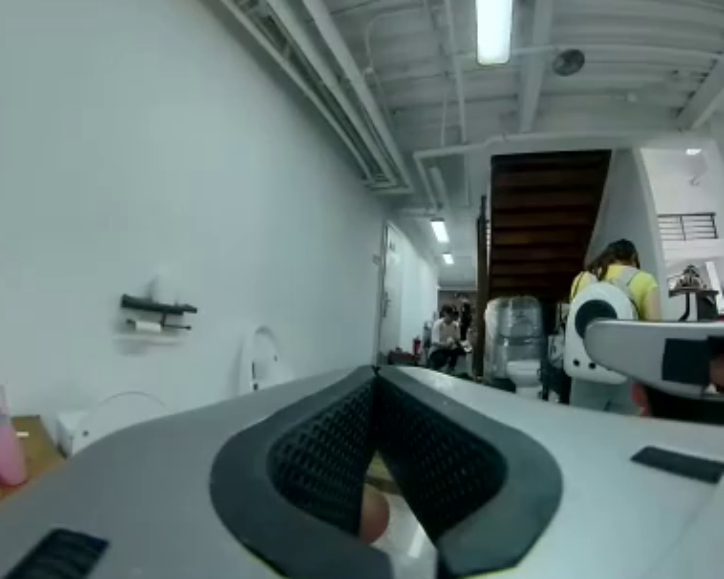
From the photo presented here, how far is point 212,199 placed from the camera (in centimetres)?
131.9

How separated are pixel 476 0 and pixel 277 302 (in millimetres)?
2117

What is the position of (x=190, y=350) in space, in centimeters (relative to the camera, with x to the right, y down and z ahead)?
(-80.1, 31.0, 126.9)

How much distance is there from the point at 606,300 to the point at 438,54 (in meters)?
1.966

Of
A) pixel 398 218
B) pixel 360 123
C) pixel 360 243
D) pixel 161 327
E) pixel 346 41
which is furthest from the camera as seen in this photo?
pixel 398 218

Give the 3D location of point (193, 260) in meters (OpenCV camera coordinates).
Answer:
(-0.794, -0.112, 1.259)

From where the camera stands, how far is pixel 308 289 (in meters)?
2.236

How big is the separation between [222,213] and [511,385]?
127.86 inches

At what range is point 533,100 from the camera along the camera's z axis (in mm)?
1743

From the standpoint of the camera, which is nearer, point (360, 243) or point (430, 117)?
point (430, 117)

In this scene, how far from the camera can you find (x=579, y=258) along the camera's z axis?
11.271ft

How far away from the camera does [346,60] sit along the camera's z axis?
4.616ft

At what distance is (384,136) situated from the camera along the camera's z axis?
7.284 feet

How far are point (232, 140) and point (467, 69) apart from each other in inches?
72.85

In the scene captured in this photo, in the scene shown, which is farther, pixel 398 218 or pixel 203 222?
pixel 398 218

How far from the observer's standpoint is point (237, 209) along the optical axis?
4.888ft

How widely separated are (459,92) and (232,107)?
62.90 inches

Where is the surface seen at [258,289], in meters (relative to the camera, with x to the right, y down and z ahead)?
(-0.624, 0.012, 1.716)

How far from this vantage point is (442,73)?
1826mm

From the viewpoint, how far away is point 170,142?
40.98 inches

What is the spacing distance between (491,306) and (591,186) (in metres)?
1.892

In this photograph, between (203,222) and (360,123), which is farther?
(360,123)

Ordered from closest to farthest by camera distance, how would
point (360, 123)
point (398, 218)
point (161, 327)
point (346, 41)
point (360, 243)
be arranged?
1. point (161, 327)
2. point (346, 41)
3. point (360, 123)
4. point (360, 243)
5. point (398, 218)
